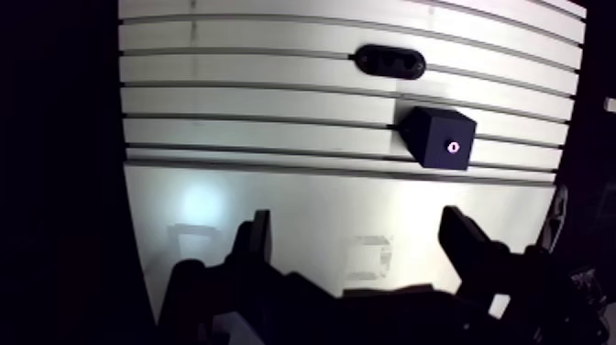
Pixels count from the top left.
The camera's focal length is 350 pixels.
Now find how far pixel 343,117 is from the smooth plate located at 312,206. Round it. 15 cm.
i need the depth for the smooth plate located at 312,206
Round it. 57 cm.
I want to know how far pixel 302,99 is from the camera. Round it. 51 cm.
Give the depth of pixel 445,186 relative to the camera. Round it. 56 cm.
